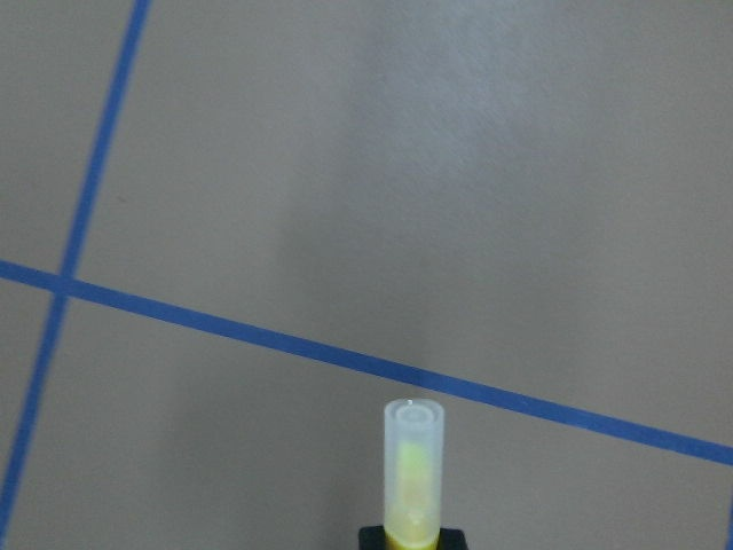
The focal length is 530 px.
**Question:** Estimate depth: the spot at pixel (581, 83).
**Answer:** 31.9 cm

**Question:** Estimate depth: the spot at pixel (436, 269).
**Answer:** 31.0 cm

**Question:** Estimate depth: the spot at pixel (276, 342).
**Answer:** 30.8 cm

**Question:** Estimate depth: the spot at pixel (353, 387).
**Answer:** 30.5 cm

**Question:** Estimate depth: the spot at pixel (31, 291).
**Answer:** 31.2 cm

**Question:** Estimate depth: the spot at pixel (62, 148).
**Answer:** 31.9 cm

